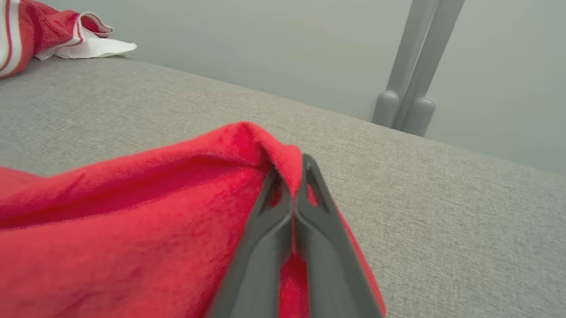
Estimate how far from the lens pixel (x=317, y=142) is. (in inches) 11.9 inches
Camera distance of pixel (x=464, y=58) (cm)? 53.6 centimetres
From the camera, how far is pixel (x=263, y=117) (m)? 0.328 metres
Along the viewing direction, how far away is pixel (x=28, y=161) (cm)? 25.5 centimetres
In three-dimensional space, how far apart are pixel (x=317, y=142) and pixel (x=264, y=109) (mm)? 75 millimetres
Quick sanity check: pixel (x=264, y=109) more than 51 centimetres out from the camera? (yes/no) No
